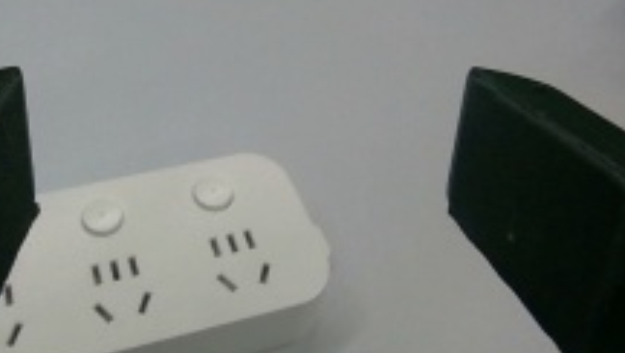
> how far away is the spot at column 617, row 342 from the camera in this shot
About 0.088 m
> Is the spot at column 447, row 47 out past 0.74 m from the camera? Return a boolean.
False
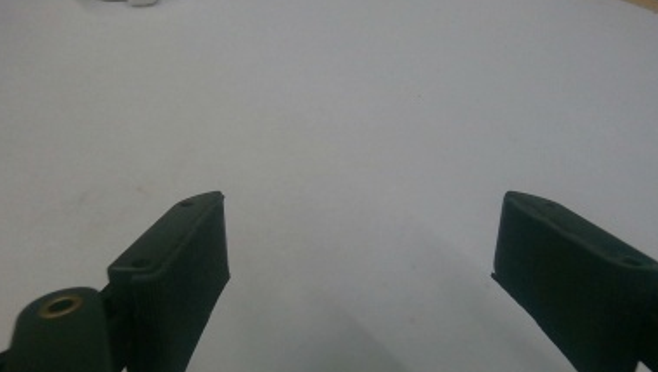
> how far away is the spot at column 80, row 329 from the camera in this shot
About 0.051 m
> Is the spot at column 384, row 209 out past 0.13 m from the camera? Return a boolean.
True
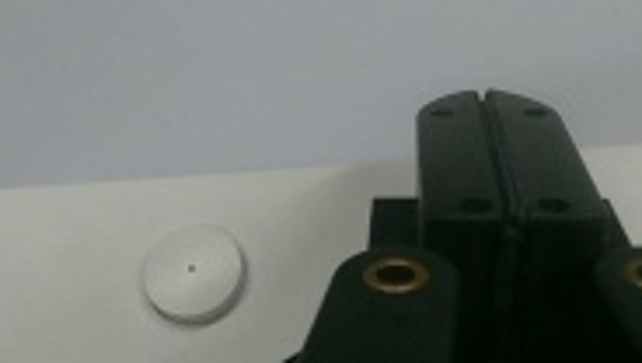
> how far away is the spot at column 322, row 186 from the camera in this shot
About 0.116 m
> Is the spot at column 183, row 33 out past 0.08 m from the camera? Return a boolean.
True
